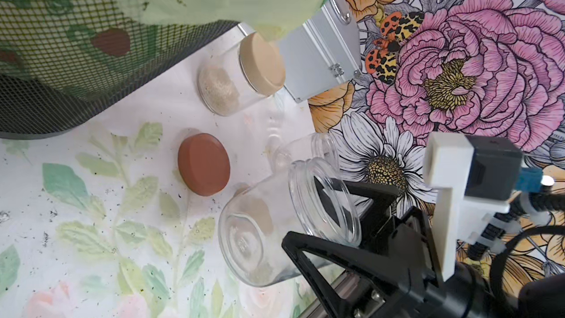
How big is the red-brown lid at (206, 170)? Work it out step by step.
True size ≈ 8.1 cm
Edges: (192, 135), (216, 193)
Size in the image = sqrt((216 - 192)^2 + (193 - 135)^2) = 63 px
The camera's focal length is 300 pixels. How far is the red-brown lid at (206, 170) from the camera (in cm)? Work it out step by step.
Distance = focal length * true size / size in the image = 300 * 8.1 / 63 = 38.6 cm
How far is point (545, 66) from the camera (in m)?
0.569
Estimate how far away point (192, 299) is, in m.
0.363
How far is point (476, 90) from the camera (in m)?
0.630
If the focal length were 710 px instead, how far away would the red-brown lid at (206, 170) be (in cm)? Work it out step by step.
Distance = focal length * true size / size in the image = 710 * 8.1 / 63 = 91.3 cm
